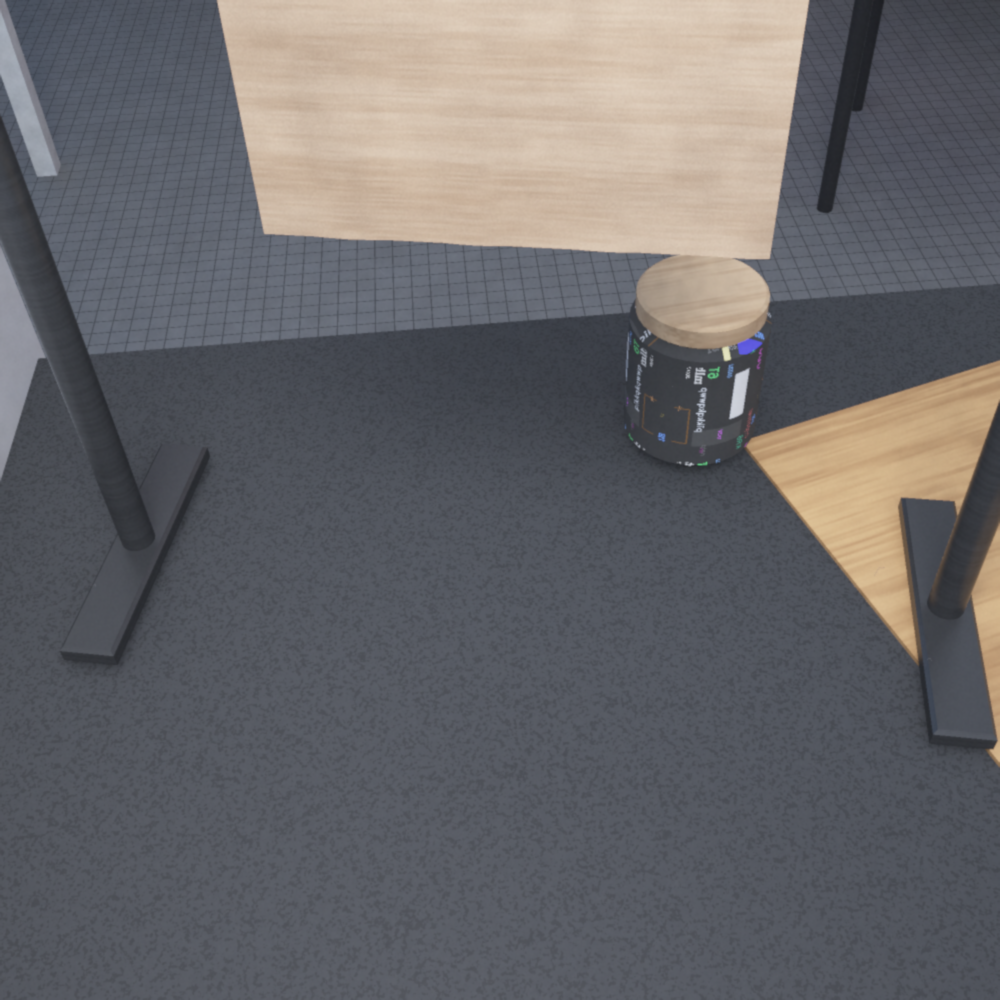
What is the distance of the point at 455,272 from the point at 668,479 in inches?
52.69

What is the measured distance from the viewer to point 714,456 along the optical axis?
69.9 cm

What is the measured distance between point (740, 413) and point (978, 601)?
166 mm

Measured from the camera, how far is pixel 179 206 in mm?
2156

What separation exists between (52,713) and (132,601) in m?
0.071

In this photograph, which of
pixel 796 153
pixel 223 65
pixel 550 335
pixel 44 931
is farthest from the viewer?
pixel 223 65

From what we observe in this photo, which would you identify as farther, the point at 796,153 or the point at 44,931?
the point at 796,153

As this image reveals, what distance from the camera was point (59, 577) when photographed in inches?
26.37

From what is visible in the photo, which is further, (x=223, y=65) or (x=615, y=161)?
(x=223, y=65)

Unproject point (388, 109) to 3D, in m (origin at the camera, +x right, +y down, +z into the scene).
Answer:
(-0.042, -0.147, 0.439)

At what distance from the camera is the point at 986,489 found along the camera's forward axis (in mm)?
541

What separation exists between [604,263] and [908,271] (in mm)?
502

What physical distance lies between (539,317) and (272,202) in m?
1.430

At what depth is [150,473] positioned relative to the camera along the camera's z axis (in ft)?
2.315

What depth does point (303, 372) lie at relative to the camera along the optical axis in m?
0.790

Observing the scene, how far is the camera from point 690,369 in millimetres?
650

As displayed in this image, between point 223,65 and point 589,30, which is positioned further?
point 223,65

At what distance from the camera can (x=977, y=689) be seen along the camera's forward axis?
0.578m

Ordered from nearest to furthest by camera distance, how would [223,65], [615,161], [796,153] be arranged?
[615,161], [796,153], [223,65]

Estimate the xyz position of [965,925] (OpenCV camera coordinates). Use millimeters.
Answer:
(204, 186, 511)

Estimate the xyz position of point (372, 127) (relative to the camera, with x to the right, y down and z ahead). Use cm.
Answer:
(-4.9, -14.2, 44.5)

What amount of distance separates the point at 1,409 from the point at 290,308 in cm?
121.6

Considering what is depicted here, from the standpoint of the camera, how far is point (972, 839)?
53.9 centimetres
